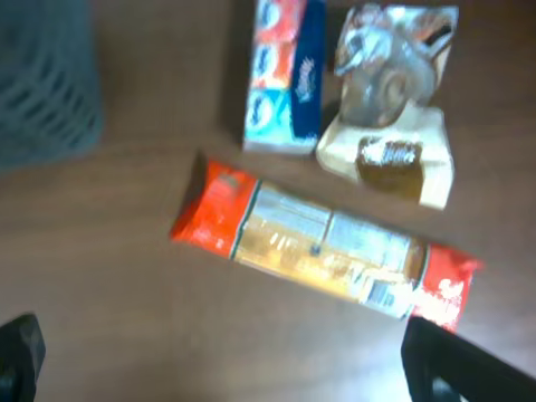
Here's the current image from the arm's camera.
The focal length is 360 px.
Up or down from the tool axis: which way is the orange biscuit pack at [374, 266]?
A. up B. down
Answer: B. down
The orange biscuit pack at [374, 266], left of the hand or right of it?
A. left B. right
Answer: B. right
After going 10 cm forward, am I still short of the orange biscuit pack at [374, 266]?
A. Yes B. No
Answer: A. Yes
